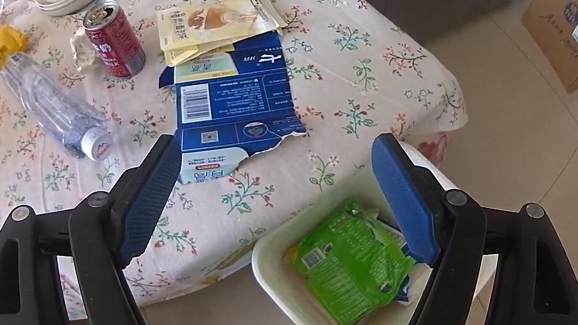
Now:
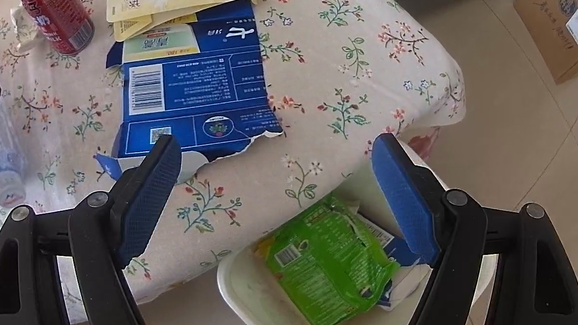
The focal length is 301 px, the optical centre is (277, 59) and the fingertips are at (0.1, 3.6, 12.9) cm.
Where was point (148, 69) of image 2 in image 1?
[196, 88]
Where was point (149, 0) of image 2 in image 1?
[194, 33]
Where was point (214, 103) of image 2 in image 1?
[251, 113]
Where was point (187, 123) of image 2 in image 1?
[230, 128]
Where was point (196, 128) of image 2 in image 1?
[238, 131]
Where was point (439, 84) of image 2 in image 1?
[435, 92]
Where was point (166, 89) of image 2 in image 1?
[212, 103]
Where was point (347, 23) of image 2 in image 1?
[357, 47]
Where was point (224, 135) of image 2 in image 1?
[260, 135]
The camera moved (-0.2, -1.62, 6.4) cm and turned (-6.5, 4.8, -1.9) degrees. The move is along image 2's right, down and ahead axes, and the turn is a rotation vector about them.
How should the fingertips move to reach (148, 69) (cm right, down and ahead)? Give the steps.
Match in image 1: (196, 88)
Lens distortion: too large to triangulate
Depth by eye ≈ 23.9 cm
Right of the camera ≈ -11.0 cm
Down from the camera ≈ 0.8 cm
Offset = (right, down, depth) − fingertips = (-11.0, 0.8, 23.9) − (0.1, 3.6, 12.9) = (-11.1, -2.8, 11.0) cm
Between the fingers? no
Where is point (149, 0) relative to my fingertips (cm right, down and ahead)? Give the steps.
Match in image 1: (194, 33)
Lens distortion: too large to triangulate
Depth by eye ≈ 25.4 cm
Right of the camera ≈ -11.8 cm
Down from the camera ≈ -5.4 cm
Offset = (right, down, depth) − fingertips = (-11.8, -5.4, 25.4) − (0.1, 3.6, 12.9) = (-11.9, -9.0, 12.5) cm
Between the fingers? no
